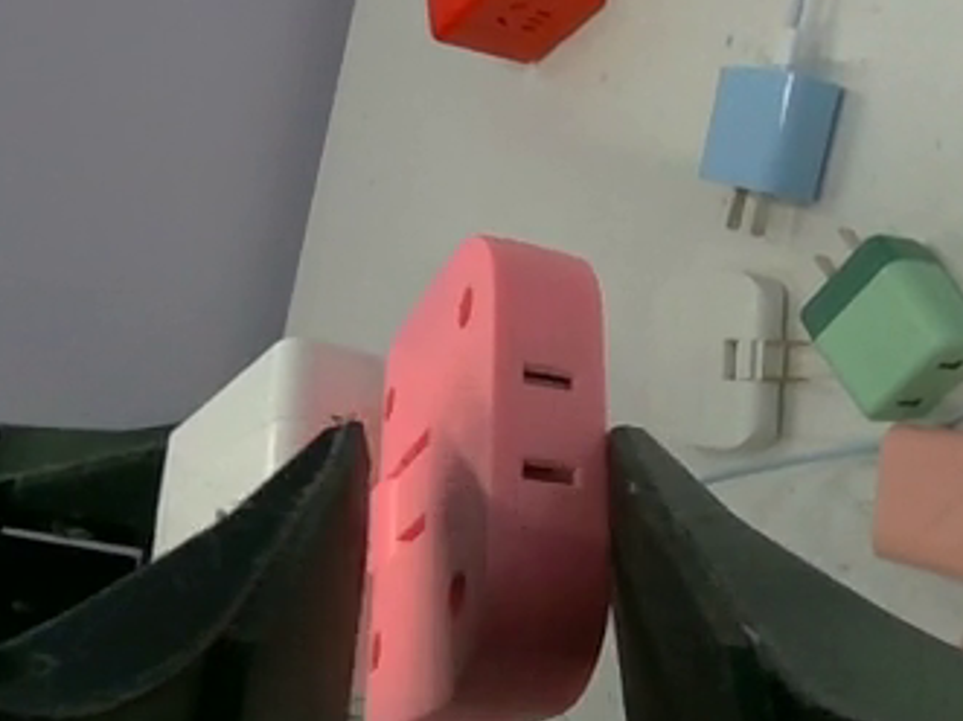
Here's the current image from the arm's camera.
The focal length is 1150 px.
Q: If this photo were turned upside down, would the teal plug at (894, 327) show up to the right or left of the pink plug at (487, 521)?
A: left
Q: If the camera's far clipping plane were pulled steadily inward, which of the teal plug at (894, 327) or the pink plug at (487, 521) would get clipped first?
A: the teal plug
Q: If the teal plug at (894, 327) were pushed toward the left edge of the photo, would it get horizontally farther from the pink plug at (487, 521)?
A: no
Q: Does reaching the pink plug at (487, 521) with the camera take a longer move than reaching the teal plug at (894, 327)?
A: no
